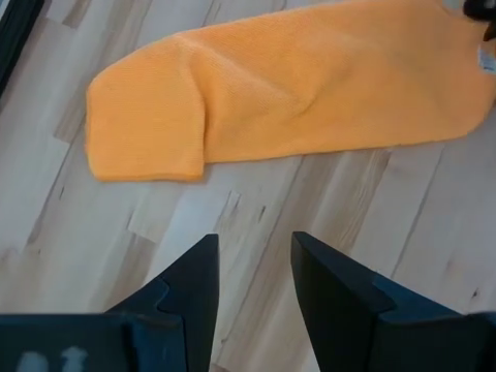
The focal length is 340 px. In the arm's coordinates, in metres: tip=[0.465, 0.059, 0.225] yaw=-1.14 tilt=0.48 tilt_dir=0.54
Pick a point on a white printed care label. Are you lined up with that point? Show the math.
White printed care label: pixel (489, 62)
Where the gripper would land: (246, 237)
Error right in the image: about 0.239 m
Error up in the image: about 0.168 m
Image right, in the arm's axes = (cos(yaw), sin(yaw)) = (cos(-1.14), sin(-1.14)) = (0.418, -0.909)
Image up, in the arm's axes = (-sin(yaw), cos(yaw)) = (0.909, 0.418)
Move = error right * image right + error up * image up = 0.239 * (0.418, -0.909) + 0.168 * (0.909, 0.418) = (0.253, -0.147) m
Target = tip + move = (0.465, 0.059) + (0.253, -0.147) = (0.718, -0.088) m
Distance to move = sqrt(0.253^2 + (-0.147)^2) = 0.293 m
Lined up (within 0.02 m)? 0.293 >= 0.02, so no
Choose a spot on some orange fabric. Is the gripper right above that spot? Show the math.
Orange fabric: pixel (353, 73)
Where the gripper would land: (246, 237)
Error right in the image: about 0.108 m
Error up in the image: about 0.160 m
Image right, in the arm's axes = (cos(yaw), sin(yaw)) = (cos(-1.14), sin(-1.14)) = (0.418, -0.909)
Image up, in the arm's axes = (-sin(yaw), cos(yaw)) = (0.909, 0.418)
Move = error right * image right + error up * image up = 0.108 * (0.418, -0.909) + 0.160 * (0.909, 0.418) = (0.191, -0.031) m
Target = tip + move = (0.465, 0.059) + (0.191, -0.031) = (0.656, 0.028) m
Distance to move = sqrt(0.191^2 + (-0.031)^2) = 0.193 m
Lined up (within 0.02 m)? 0.193 >= 0.02, so no
